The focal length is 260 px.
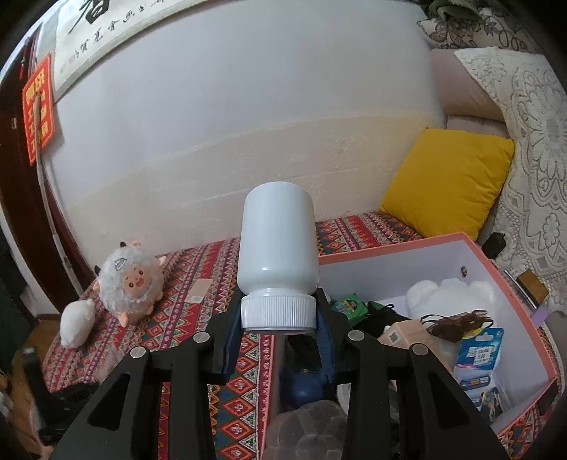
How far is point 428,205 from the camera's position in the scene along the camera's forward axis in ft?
1.770

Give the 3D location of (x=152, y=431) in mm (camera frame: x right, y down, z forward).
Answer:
(-35, 49, 44)

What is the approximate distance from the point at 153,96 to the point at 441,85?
786 mm

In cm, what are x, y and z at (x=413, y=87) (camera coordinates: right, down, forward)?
(35.0, -43.5, 51.9)

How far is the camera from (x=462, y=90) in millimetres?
452

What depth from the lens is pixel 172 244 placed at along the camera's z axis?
2.160 ft

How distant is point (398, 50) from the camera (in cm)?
46.3

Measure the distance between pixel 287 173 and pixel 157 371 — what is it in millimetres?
593

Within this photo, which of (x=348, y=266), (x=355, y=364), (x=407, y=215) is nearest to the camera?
(x=355, y=364)

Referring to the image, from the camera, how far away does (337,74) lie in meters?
0.499

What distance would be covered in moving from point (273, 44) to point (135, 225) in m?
0.596

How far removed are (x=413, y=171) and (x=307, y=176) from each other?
295mm

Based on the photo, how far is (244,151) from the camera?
1.870ft

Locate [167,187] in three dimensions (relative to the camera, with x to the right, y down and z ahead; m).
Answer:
(-0.305, -0.148, 0.581)

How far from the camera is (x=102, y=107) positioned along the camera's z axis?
441mm

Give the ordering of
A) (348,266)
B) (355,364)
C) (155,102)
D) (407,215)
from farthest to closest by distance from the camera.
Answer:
(407,215) → (155,102) → (348,266) → (355,364)

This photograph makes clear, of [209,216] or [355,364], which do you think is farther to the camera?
[209,216]

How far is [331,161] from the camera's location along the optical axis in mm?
608

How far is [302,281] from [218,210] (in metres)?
0.578

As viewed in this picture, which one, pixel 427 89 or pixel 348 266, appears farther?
pixel 427 89

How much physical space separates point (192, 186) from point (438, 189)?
61.4 centimetres

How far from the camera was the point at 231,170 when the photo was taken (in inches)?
23.15
